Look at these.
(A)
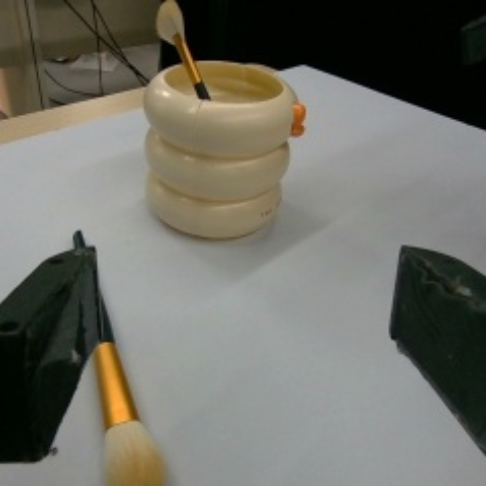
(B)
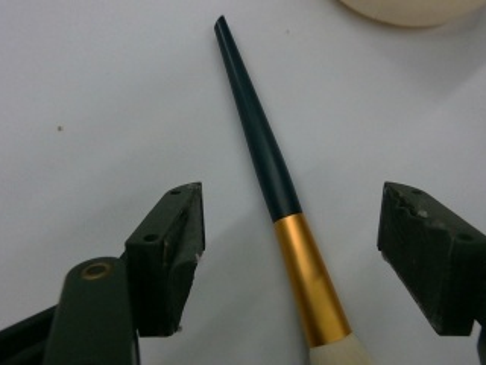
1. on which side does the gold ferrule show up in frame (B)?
right
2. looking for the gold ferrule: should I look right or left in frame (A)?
left
